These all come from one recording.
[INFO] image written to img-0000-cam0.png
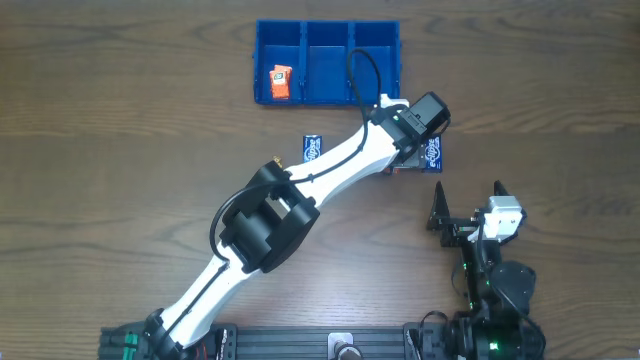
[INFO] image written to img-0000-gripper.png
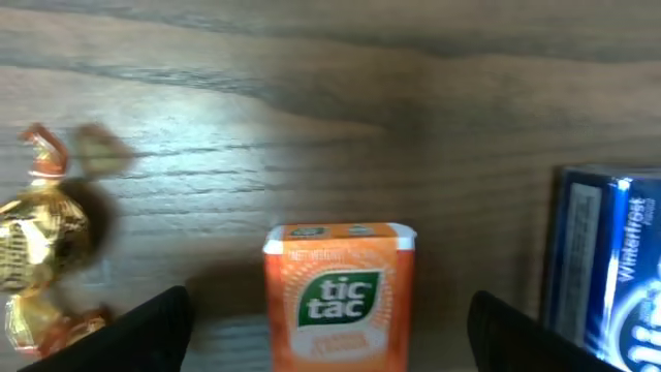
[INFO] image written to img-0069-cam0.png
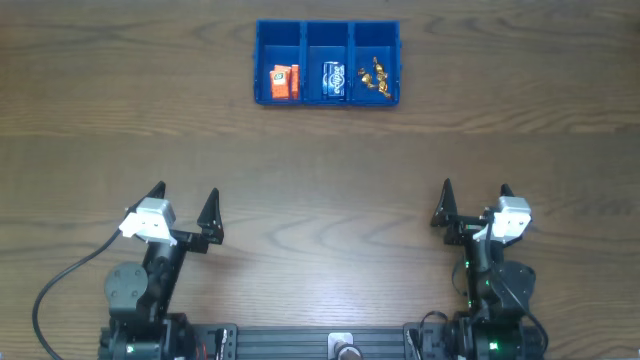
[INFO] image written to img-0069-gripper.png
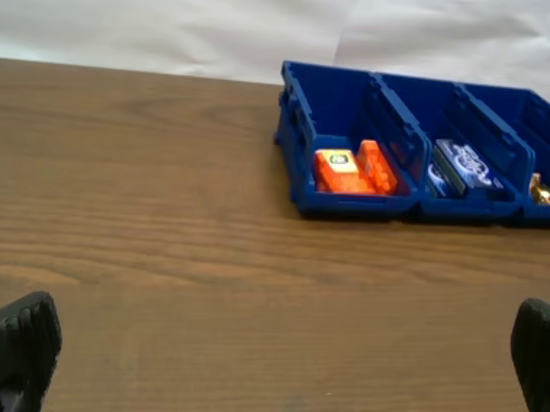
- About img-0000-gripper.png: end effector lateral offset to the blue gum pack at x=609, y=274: 7.2 cm to the right
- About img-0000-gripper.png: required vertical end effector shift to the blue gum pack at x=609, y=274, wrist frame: 1.8 cm up
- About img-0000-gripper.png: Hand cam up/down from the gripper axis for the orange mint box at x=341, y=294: Up
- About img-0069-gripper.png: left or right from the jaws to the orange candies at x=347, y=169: Right
